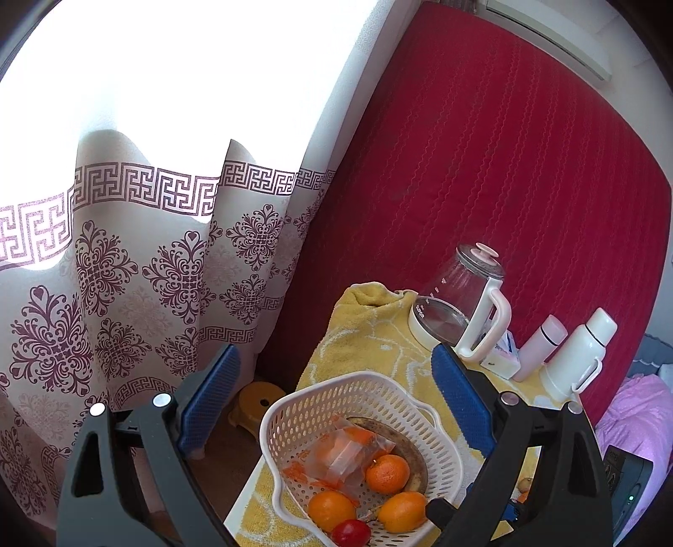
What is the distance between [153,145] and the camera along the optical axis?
0.214 meters

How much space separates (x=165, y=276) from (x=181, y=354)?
5.86 inches

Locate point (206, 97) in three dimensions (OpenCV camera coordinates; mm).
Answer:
(-147, -206, 220)

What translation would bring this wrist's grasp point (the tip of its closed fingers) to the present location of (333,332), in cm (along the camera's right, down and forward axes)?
(0.0, 4.7, 23.9)

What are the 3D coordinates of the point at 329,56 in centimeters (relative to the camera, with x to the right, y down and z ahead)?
(-0.8, -49.7, 43.1)

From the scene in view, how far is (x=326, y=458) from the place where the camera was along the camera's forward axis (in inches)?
7.26

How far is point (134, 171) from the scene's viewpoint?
0.720 feet

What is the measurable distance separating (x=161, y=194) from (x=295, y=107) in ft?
1.175

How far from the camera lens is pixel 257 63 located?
12.21 inches

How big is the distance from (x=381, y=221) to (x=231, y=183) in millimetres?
548

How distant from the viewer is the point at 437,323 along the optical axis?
439mm

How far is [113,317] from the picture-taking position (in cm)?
28.6

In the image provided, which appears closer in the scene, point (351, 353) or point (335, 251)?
point (351, 353)

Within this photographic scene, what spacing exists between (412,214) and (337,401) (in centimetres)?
71.3

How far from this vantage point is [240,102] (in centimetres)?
34.5

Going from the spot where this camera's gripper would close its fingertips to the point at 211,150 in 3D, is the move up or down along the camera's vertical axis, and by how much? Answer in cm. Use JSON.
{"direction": "up", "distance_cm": 17.9}

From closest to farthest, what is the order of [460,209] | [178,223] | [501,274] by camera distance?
[178,223] → [501,274] → [460,209]

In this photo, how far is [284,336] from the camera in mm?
1067

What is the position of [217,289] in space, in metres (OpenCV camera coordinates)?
(-0.259, 0.030, 0.538)

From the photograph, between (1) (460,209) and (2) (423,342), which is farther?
(1) (460,209)

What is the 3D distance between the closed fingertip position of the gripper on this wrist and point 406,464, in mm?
155

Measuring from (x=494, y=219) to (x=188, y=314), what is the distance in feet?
2.948

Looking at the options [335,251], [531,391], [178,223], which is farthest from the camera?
[335,251]

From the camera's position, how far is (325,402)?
23.4 cm

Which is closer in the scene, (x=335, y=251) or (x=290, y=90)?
(x=290, y=90)

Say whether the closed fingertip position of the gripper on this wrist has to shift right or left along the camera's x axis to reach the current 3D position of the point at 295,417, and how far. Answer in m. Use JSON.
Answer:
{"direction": "left", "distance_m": 0.035}

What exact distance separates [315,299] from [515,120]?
1.056 m
